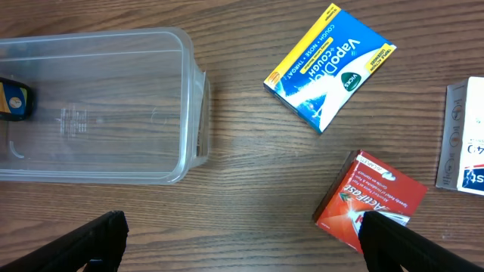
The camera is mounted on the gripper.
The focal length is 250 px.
With the white box located at <468, 147> as the reference, the blue-and-yellow cough-drop box located at <330, 66> lies to the left in the picture.
To place the red box located at <370, 203> at the white box located at <468, 147>, the robot would have to move it horizontally to the right in the image.
Toward the red box located at <370, 203>, the white box located at <468, 147> must move in the image in this vertical direction: down.
In image terms, the vertical direction the red box located at <370, 203> must move to reach the blue-and-yellow cough-drop box located at <330, 66> is up.
